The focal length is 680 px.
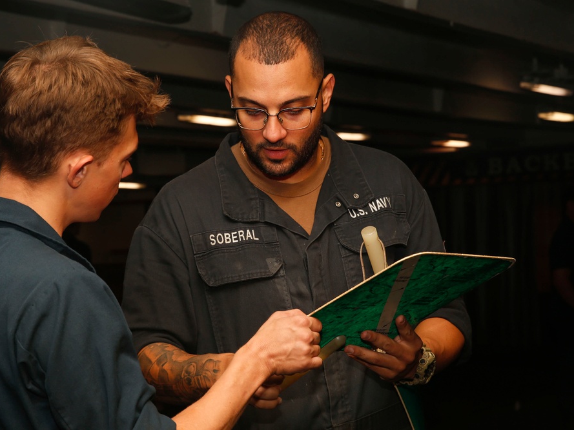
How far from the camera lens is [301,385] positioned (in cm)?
175

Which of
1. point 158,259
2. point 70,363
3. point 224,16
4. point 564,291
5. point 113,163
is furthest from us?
point 564,291

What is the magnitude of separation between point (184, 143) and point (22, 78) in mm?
3548

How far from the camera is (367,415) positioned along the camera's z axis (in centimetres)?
179

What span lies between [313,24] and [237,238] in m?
2.81

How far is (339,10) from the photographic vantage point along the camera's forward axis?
441 cm

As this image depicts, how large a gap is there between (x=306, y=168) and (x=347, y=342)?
0.59 meters

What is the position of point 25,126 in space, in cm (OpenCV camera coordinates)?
(-44, -15, 114)

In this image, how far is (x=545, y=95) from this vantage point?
19.4ft

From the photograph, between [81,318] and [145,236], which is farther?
[145,236]

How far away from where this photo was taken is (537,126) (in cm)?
592

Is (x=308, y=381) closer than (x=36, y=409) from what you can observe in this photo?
No

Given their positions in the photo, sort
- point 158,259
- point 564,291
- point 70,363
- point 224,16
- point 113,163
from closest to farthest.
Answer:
point 70,363 < point 113,163 < point 158,259 < point 224,16 < point 564,291

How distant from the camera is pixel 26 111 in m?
1.13

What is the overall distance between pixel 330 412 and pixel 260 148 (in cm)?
71

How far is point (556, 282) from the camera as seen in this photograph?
16.6 ft

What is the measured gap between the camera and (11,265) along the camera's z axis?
103cm

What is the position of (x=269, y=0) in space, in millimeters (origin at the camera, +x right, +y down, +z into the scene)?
(-105, -1290, 4058)

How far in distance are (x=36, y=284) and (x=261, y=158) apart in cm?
88

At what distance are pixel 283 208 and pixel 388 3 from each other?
7.73 feet

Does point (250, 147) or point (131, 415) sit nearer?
point (131, 415)

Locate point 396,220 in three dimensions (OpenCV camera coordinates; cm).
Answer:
(31, 1, 191)

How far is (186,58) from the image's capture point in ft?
14.1
